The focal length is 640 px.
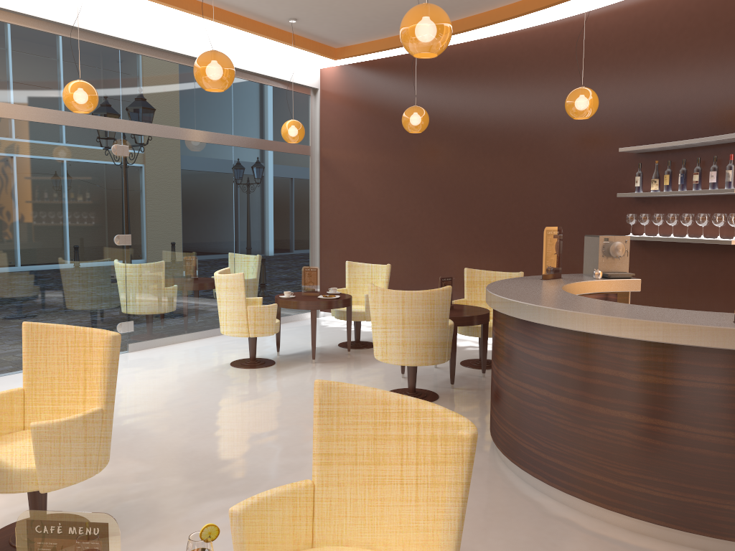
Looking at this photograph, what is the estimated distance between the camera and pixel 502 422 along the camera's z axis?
13.3 feet

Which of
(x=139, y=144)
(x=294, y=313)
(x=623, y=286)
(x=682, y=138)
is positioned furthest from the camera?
(x=294, y=313)

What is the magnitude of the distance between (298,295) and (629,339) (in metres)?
4.59

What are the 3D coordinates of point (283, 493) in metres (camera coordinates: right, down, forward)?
(-0.28, 0.73, 2.12)

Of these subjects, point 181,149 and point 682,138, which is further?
point 181,149

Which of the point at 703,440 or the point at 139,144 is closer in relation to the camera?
the point at 703,440

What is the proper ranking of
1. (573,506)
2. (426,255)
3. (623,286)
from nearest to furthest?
1. (573,506)
2. (623,286)
3. (426,255)

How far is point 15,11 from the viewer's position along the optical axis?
19.9 feet

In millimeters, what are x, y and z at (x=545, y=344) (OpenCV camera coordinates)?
(996, 387, 3554)

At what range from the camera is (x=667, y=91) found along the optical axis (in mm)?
6100

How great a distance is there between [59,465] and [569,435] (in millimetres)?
2536

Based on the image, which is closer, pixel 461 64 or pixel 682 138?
pixel 682 138

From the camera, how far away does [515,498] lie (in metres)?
3.61

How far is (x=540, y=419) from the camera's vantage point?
3612 mm

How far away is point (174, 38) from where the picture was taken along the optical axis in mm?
7485

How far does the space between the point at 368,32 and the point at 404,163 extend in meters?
1.78

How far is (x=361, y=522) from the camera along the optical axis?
2174 mm

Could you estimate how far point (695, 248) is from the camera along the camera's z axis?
5.86 metres

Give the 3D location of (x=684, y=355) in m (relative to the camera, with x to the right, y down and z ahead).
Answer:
(1.49, 0.38, 3.00)

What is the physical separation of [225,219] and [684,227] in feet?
17.8

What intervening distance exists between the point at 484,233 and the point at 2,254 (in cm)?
538

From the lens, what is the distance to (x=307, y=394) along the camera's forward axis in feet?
18.6

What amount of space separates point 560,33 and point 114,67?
497 cm
